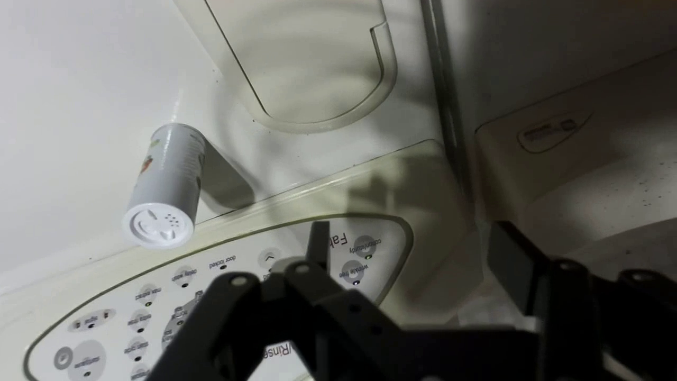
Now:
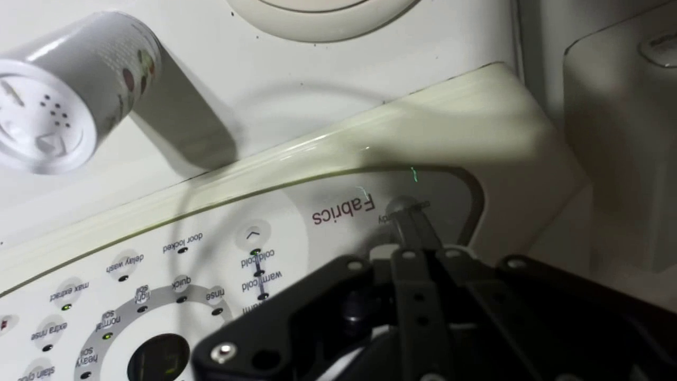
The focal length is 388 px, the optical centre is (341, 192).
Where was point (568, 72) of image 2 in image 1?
[477, 145]
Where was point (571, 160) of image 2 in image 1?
[466, 215]
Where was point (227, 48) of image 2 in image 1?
[249, 139]
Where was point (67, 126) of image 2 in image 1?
[177, 226]
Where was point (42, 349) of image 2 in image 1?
[137, 331]
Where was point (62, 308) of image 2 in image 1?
[145, 304]
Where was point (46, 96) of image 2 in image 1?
[169, 214]
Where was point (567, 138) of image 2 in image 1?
[479, 180]
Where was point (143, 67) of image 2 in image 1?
[201, 164]
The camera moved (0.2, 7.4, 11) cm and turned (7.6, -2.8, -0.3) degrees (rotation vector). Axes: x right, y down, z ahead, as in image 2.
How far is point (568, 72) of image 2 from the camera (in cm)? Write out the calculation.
Match in image 1: (477, 145)
Lens distortion: small
Corrected for the turn = (477, 145) rotated by (-7.6, 2.8, 0.3) degrees = (498, 197)
Parallax in y = 197 - 72 = 125 px
Pixels from centre = 197 - 192 = 5 px
Depth = (focal length * move down - pixels from centre * move ahead) / parallax = (388 * 7.4 - 5 * 11) / 125 = (2871.2 - 55) / 125 = 2816.2 / 125 = 22.5 cm
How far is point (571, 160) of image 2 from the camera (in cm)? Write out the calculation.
Match in image 1: (466, 215)
Lens distortion: small
Corrected for the turn = (466, 215) rotated by (-7.6, 2.8, 0.3) degrees = (489, 269)
Parallax in y = 269 - 160 = 109 px
Pixels from centre = 269 - 192 = 77 px
Depth = (focal length * move down - pixels from centre * move ahead) / parallax = (388 * 7.4 - 77 * 11) / 109 = (2871.2 - 847) / 109 = 2024.2 / 109 = 18.6 cm
